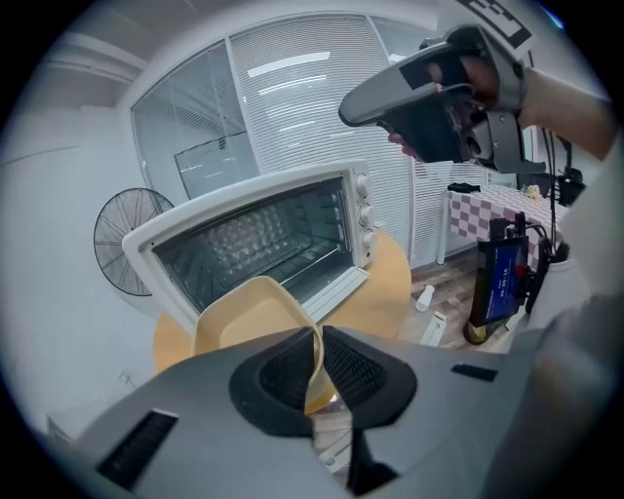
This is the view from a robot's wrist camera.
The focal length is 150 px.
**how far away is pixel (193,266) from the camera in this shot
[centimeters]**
23.6cm

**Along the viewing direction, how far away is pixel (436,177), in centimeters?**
93.6cm

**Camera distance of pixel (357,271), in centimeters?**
34.3cm

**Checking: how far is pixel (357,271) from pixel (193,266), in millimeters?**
353mm

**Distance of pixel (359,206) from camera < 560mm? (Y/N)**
Y

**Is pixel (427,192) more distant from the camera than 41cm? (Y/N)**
Y

